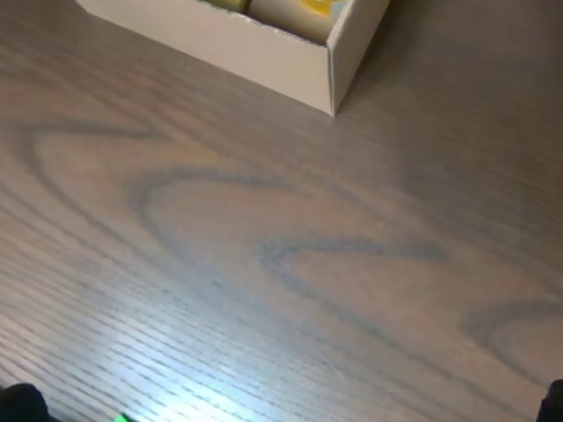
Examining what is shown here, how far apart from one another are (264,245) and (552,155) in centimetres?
18.8

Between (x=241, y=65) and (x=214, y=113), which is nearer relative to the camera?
(x=241, y=65)

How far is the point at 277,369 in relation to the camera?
0.32 meters

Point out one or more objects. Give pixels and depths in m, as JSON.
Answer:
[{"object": "container", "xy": [211, 46], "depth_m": 0.315}]

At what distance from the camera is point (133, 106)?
1.163ft

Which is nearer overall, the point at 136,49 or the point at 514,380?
the point at 514,380

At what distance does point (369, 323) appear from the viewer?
0.32 m

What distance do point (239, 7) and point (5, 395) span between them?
1.000 feet

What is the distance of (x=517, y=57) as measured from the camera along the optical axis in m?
0.33

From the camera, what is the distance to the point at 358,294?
31.9cm

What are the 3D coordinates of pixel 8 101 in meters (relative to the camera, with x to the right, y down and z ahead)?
(-0.193, -0.077, 0.366)

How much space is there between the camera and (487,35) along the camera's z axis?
33.3cm

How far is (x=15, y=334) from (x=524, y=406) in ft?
1.08

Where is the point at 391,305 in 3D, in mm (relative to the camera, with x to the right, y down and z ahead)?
(68, 59, 316)

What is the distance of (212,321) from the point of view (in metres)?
0.33

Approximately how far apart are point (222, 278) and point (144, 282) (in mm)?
52

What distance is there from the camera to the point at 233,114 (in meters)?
0.34
